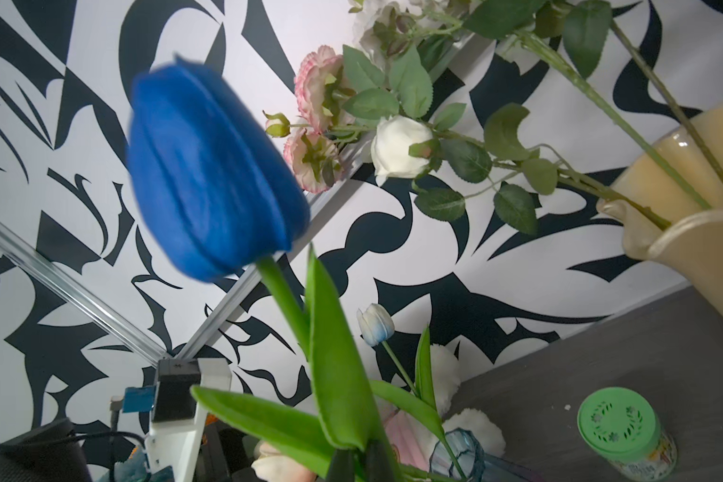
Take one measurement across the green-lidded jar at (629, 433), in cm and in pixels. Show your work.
Physical span ≈ 6.0 cm
Edge pixels: (606, 458), (652, 409)
Span in pixels = √((652 - 606)² + (458 - 409)²) = 67 px
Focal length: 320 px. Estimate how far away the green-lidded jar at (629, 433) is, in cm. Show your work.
Depth = focal length × physical span / span in pixels = 320 × 6.0 / 67 = 28.7 cm
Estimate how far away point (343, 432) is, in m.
0.089
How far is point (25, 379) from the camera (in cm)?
63.7
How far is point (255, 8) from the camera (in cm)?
38.4
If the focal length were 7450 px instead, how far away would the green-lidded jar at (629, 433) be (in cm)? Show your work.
Depth = focal length × physical span / span in pixels = 7450 × 6.0 / 67 = 667.2 cm
